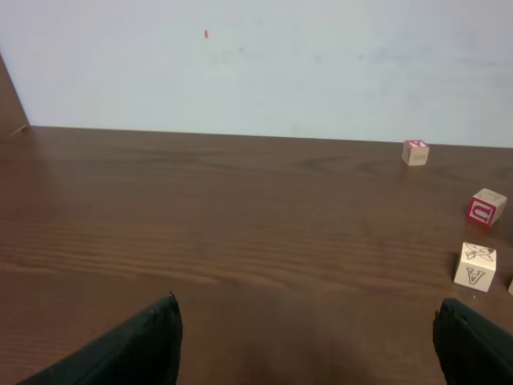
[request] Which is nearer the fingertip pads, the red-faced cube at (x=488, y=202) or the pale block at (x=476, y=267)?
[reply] pale block
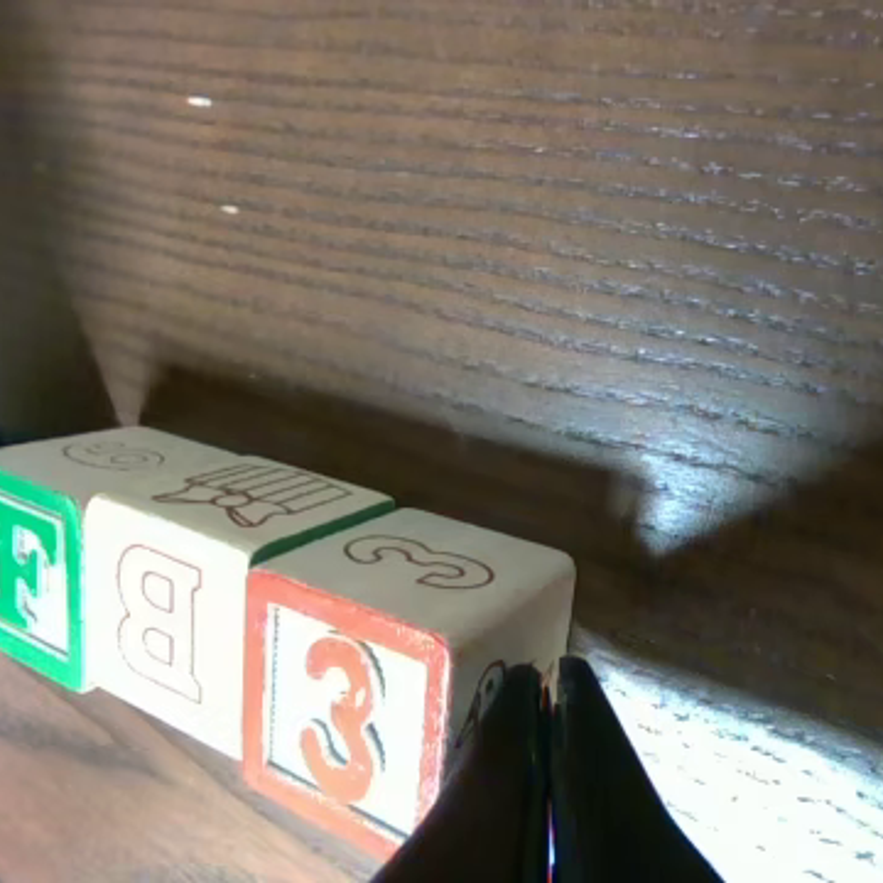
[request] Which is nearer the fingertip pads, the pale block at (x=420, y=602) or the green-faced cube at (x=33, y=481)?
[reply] pale block
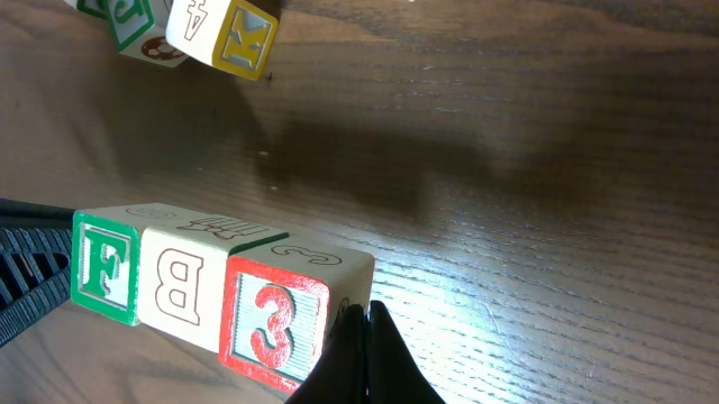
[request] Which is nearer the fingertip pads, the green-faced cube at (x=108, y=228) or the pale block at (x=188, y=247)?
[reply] pale block
